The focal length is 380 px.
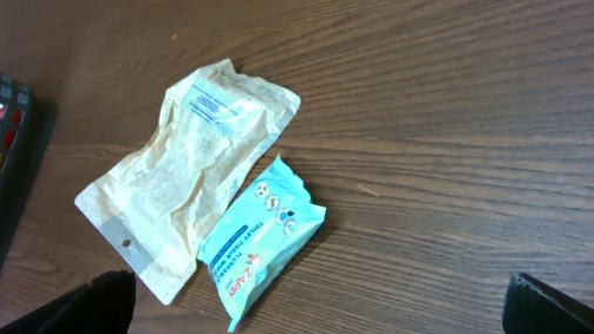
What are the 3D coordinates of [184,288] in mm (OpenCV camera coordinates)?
(-106, 115, 373)

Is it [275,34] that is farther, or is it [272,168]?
[275,34]

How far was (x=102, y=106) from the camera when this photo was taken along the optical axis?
1.835ft

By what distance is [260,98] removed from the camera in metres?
0.366

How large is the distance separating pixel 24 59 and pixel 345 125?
2.563 ft

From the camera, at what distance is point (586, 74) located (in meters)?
0.231

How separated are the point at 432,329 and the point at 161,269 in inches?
10.43

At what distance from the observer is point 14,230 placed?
1.968 ft

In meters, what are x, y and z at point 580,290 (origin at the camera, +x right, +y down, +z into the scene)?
(0.158, 0.069, 0.206)

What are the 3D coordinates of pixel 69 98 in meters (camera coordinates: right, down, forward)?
(-0.365, -0.111, 0.628)

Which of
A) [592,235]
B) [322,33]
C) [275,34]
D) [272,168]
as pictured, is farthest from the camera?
[275,34]

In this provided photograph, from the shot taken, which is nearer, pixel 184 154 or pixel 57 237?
pixel 184 154

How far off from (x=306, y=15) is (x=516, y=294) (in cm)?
34.9

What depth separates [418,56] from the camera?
300 mm

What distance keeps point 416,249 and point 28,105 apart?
0.604 meters

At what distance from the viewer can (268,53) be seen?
397mm

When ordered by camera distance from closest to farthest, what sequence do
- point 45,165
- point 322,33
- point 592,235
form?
point 592,235
point 322,33
point 45,165

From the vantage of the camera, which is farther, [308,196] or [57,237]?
[57,237]

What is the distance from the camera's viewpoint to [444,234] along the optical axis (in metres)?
0.254

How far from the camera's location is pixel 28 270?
21.42 inches

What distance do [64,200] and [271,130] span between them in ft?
1.179

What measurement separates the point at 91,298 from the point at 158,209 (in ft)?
1.057

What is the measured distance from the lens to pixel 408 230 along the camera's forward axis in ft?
0.882
